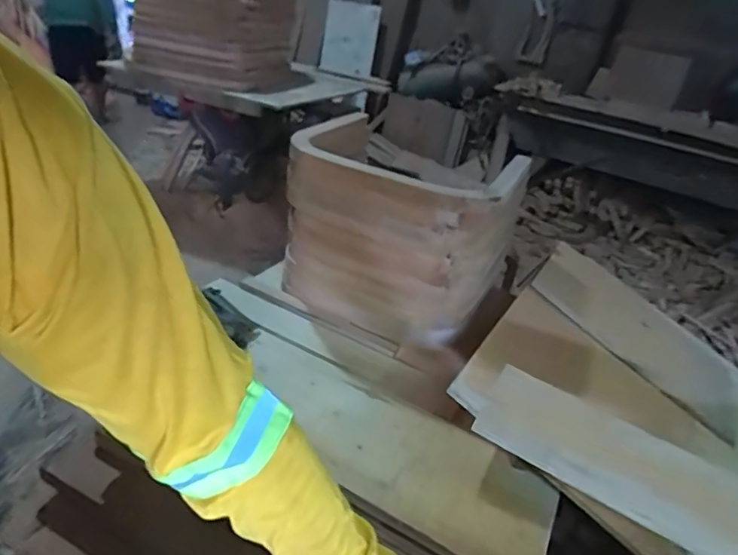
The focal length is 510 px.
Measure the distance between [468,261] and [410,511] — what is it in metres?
0.572

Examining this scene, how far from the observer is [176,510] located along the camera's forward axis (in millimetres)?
1254

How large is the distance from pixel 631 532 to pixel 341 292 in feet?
2.608

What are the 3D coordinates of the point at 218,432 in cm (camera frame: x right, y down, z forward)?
(-10.9, 11.2, 37.1)

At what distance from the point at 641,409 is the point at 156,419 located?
3.847ft

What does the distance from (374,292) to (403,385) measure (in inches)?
9.68

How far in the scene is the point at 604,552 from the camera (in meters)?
1.073

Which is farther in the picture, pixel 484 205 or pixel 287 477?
pixel 484 205

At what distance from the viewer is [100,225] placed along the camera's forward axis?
9.38 inches

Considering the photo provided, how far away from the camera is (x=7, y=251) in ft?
0.676

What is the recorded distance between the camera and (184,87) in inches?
78.01

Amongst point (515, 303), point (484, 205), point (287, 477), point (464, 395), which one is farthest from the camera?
point (515, 303)

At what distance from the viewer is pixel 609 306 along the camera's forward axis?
146.3cm

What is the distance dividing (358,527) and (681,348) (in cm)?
141.4

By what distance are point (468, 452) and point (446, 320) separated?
344 millimetres

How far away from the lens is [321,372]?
47.04 inches

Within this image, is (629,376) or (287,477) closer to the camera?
(287,477)

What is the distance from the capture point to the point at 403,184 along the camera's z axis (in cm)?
112.6

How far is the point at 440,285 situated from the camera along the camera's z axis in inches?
48.76

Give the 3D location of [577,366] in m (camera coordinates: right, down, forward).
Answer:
(0.482, 0.207, 1.187)

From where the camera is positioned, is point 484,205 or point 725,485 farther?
point 484,205

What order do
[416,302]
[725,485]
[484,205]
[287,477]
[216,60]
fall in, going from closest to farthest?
[287,477], [725,485], [484,205], [416,302], [216,60]

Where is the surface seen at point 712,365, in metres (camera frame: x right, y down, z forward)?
(1.016, 0.259, 1.514)
